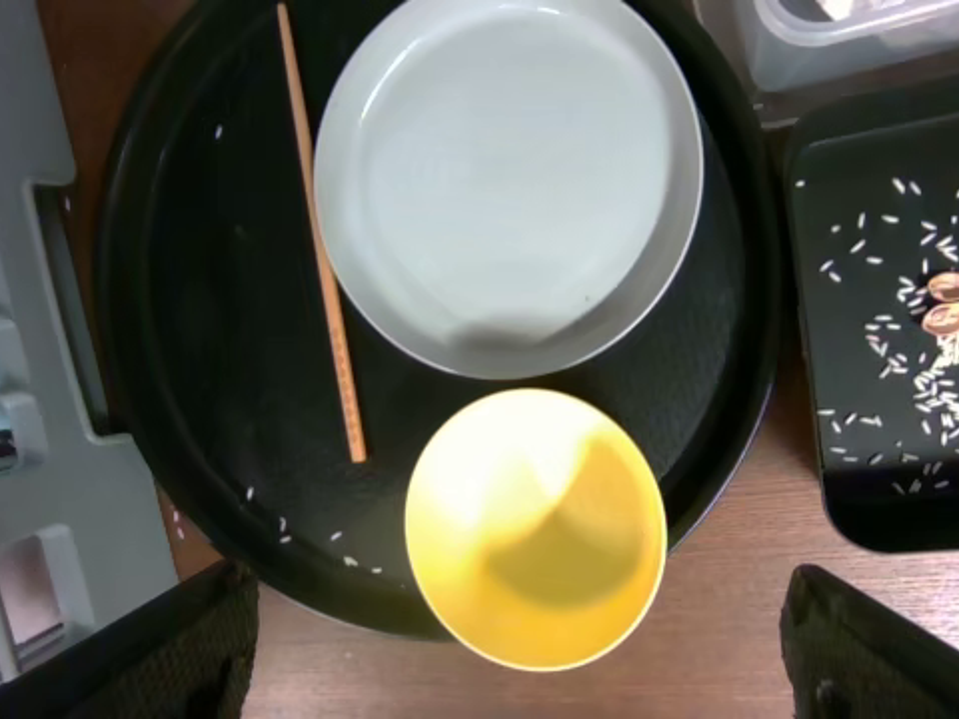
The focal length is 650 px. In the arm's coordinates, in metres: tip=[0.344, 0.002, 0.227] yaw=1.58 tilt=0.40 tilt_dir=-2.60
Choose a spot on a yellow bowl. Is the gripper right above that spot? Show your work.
Yellow bowl: pixel (536, 528)
Going straight down, the gripper lands at: (617, 388)
Error right in the picture: about -0.039 m
Error up in the picture: about -0.071 m
Picture right, in the arm's axes = (cos(yaw), sin(yaw)) = (cos(1.58), sin(1.58)) = (-0.009, 1.000)
Picture up, in the arm's axes = (-sin(yaw), cos(yaw)) = (-1.000, -0.009)
Move = error right * picture right + error up * picture up = -0.039 * (-0.009, 1.000) + (-0.071) * (-1.000, -0.009) = (0.071, -0.038) m
New position = tip + move = (0.344, 0.002) + (0.071, -0.038) = (0.415, -0.036) m
Distance to move = sqrt(0.071^2 + (-0.038)^2) = 0.081 m
Lined up (within 0.02 m)? 0.081 >= 0.02, so no
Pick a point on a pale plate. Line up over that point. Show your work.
Pale plate: pixel (510, 146)
Going straight down, the gripper lands at: (617, 388)
Error right in the picture: about -0.054 m
Error up in the picture: about 0.119 m
Picture right, in the arm's axes = (cos(yaw), sin(yaw)) = (cos(1.58), sin(1.58)) = (-0.009, 1.000)
Picture up, in the arm's axes = (-sin(yaw), cos(yaw)) = (-1.000, -0.009)
Move = error right * picture right + error up * picture up = -0.054 * (-0.009, 1.000) + 0.119 * (-1.000, -0.009) = (-0.119, -0.055) m
New position = tip + move = (0.344, 0.002) + (-0.119, -0.055) = (0.225, -0.053) m
Distance to move = sqrt((-0.119)^2 + (-0.055)^2) = 0.131 m
Lined up before moving (within 0.02 m)? 0.131 >= 0.02, so no
